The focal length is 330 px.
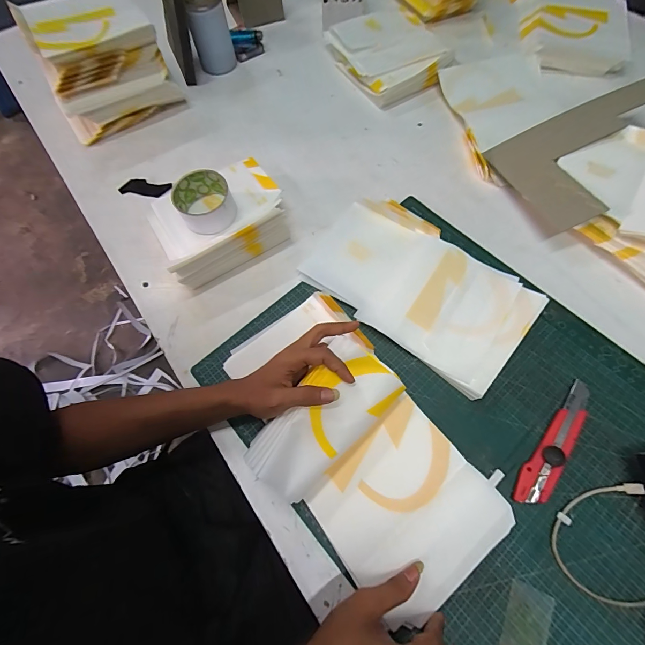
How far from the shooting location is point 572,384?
1.403 ft

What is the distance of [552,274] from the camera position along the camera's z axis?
0.511 metres

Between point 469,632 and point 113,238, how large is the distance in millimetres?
724

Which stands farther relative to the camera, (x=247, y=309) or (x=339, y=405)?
(x=247, y=309)

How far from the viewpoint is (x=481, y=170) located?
0.578 metres

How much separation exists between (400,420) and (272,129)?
58.4 centimetres

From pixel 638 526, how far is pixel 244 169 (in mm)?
709

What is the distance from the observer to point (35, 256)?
151.2cm

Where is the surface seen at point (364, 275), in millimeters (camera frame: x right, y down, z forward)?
(62, -70, 493)

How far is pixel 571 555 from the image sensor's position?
35.7 cm

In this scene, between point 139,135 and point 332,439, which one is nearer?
point 332,439

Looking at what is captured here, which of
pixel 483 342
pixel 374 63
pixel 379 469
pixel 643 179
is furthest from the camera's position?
pixel 374 63

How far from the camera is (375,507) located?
0.371 meters

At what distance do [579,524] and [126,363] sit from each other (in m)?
1.263

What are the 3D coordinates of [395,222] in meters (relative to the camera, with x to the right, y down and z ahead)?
(0.114, -0.155, 0.518)

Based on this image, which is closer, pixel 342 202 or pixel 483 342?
pixel 483 342

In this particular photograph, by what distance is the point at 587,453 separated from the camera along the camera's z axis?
0.398m

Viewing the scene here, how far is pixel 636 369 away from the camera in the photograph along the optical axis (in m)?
0.440

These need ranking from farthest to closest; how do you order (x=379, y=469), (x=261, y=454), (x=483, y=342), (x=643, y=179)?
(x=643, y=179)
(x=483, y=342)
(x=379, y=469)
(x=261, y=454)

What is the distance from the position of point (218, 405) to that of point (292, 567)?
7.62 inches

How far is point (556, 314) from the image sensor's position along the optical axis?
46.0 centimetres

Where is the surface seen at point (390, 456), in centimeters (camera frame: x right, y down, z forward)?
(8.0, 15.7, 39.2)
